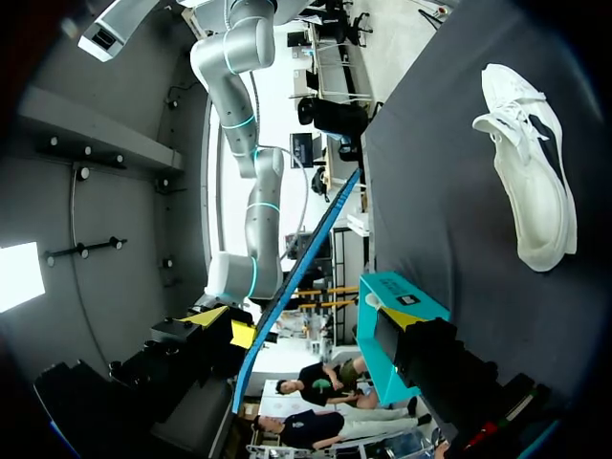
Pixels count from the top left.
> How far back is pixel (356,247) relative to pixel (138,220), as seen by the camera? No need to be exact. Tell me briefly.
About 1.2 m.
> Looking at this photo, what's the depth of pixel (205,154)? No need to be exact. Answer in a sentence.
Pixel (205,154) sits about 2.7 m away.
> Quick one: depth of pixel (190,173)? No need to be exact. Tell me briefly.
Maybe 2.8 m.
> In this picture, how far from the camera is pixel (316,60)? No need to be exact. Tell me briefly.
2.5 m.
> Pick the nearer of pixel (307,276) and pixel (424,239). Answer in a sentence.
That's pixel (424,239).
